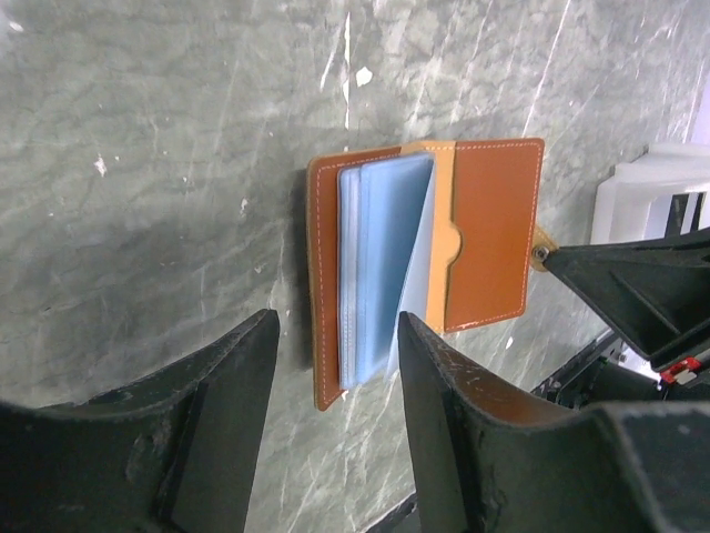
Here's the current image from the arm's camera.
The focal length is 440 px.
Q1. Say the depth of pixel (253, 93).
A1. 14.7 cm from the camera.

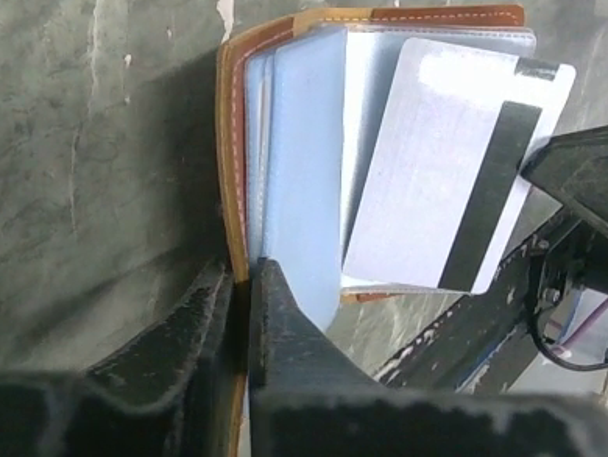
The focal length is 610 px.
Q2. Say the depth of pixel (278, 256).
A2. 14.9 cm from the camera.

